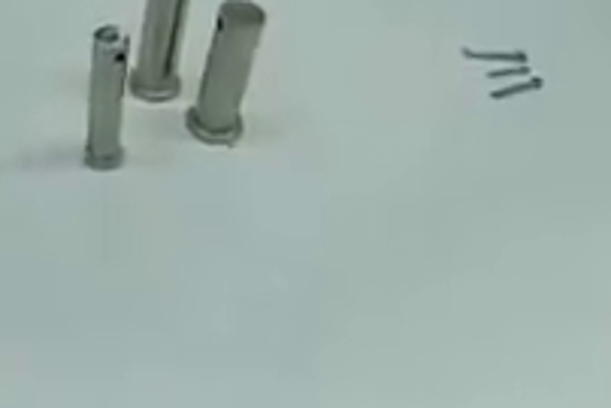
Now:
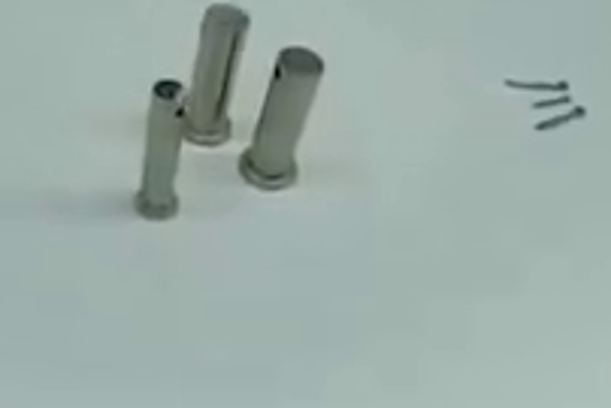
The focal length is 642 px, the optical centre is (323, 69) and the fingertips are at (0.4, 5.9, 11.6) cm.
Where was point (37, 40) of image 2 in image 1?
out of view
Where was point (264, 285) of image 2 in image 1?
[206, 236]
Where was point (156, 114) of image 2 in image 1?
[98, 61]
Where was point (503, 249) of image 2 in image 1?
[453, 211]
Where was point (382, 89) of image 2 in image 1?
[340, 53]
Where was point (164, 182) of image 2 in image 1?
[109, 134]
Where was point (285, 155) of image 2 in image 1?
[230, 109]
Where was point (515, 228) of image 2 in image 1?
[467, 191]
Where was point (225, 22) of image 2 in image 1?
out of view
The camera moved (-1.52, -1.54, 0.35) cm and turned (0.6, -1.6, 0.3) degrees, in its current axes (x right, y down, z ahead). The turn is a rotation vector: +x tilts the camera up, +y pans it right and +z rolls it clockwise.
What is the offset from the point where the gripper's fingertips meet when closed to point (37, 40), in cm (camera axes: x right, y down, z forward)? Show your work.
Same point in image 1: out of view, so can't triangulate
Depth by eye: about 31.5 cm
Right of the camera: about -15.1 cm
Down from the camera: about -1.5 cm
From the fingertips = (right, down, depth) - fingertips = (-15.1, -1.5, 31.5) - (0.4, 5.9, 11.6) = (-15.5, -7.4, 19.9) cm
Between the fingers? no
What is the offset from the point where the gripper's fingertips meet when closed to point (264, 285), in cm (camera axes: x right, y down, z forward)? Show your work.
Same point in image 1: (206, 236)
Lens distortion: small
Corrected for the turn = (206, 236) rotated by (-0.6, 1.6, -0.3) degrees = (225, 243)
Disparity in y = 243 - 285 = -42 px
Pixels from centre = 243 - 69 = 174 px
Depth = (focal length * move down - pixels from centre * move ahead) / disparity = (642 * (-1.54) - 174 * 0.35) / (-42) = (-988.68 - 60.9) / (-42) = -1049.58 / (-42) = 25.0 cm
Right of the camera: about -2.4 cm
Down from the camera: about 8.8 cm
From the fingertips = (right, down, depth) - fingertips = (-2.4, 8.8, 25.0) - (0.4, 5.9, 11.6) = (-2.8, 2.9, 13.4) cm
Between the fingers? no
